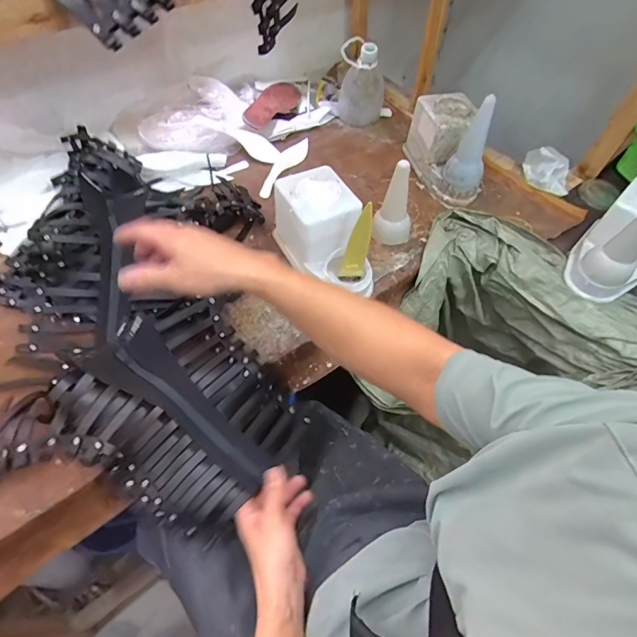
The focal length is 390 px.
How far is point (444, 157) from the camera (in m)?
0.686
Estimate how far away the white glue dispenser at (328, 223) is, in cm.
61.2
